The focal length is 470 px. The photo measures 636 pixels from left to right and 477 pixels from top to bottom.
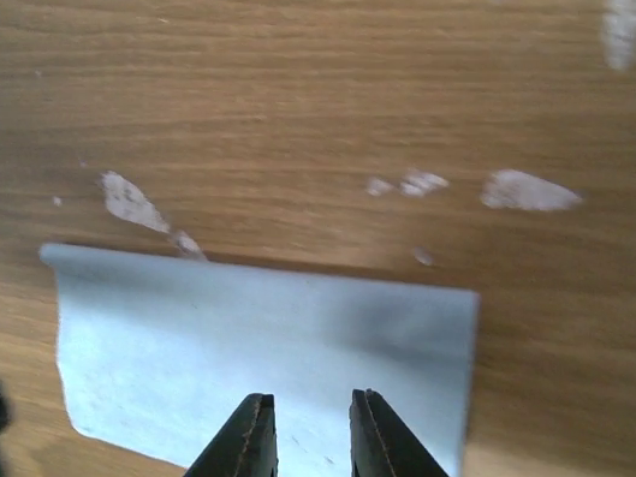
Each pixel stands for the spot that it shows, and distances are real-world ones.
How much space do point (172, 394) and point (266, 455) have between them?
0.07 metres

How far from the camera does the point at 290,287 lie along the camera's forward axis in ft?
0.41

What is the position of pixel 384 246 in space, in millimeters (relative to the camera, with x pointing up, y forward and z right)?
(-2, 115, 16)

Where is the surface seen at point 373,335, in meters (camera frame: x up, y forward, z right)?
(-0.025, 0.118, 0.014)

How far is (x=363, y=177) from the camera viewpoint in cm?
11.5

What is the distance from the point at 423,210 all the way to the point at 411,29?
0.134 feet

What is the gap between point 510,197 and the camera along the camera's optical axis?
10.3 cm

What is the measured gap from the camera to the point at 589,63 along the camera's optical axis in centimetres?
9.5

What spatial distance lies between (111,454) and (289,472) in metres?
0.07

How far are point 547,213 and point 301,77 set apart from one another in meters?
0.07

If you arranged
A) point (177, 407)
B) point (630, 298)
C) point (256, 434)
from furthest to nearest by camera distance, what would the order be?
point (177, 407), point (630, 298), point (256, 434)

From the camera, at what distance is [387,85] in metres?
0.11

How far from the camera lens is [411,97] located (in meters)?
0.11

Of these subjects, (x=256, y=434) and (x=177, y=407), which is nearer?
(x=256, y=434)

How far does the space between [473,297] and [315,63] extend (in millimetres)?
68

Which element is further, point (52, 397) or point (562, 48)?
point (52, 397)

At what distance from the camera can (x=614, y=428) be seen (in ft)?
0.33

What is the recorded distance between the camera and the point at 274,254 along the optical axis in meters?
0.13

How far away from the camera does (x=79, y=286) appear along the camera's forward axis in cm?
15.6

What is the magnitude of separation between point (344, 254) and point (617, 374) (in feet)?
0.21

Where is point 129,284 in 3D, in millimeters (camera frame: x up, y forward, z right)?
(-14, 147, -60)

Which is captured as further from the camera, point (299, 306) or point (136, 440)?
point (136, 440)

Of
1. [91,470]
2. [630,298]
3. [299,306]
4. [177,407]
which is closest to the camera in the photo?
[630,298]
